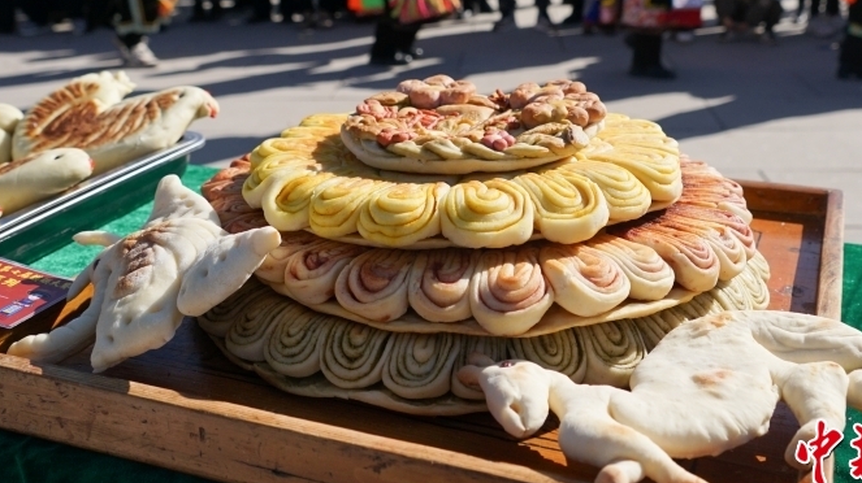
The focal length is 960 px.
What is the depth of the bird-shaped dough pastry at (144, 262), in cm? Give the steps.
Endpoints: (12, 355), (211, 205)
Real size ≈ 32.3 cm
Size in pixels = √((211 - 12)² + (355 - 205)²) = 249 px
Distance from the camera = focal length · real size / size in pixels = 960 · 32.3 / 249 = 124.5 cm
